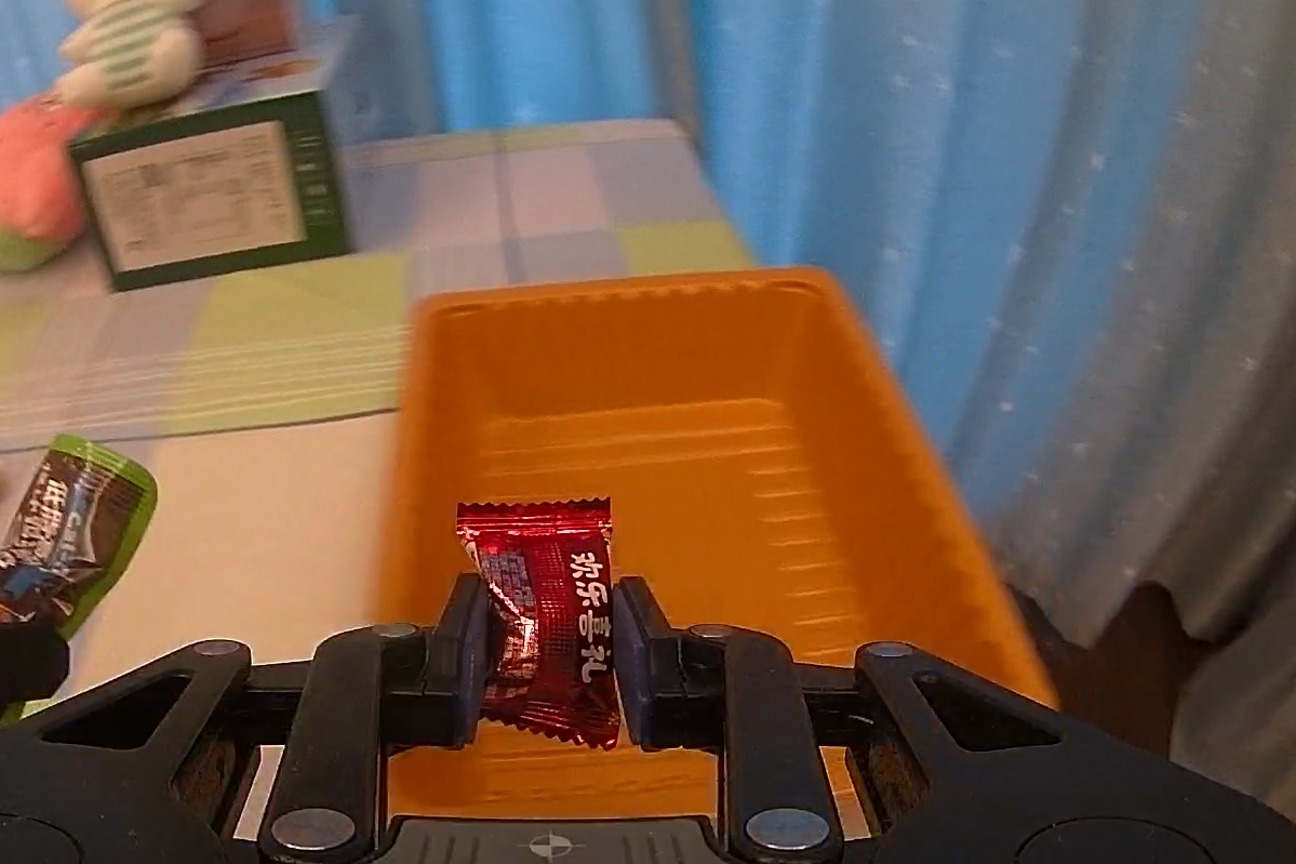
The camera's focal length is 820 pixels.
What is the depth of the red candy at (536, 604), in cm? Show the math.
Real span ≈ 4.2 cm
Endpoints: (533, 504), (542, 733)
Apparent span = √((542 - 533)² + (733 - 504)²) = 229 px
Distance = focal length × real span / apparent span = 820 × 4.2 / 229 = 15.0 cm
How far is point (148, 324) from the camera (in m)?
0.521
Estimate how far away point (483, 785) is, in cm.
26.5
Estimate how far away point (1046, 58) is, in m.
0.661
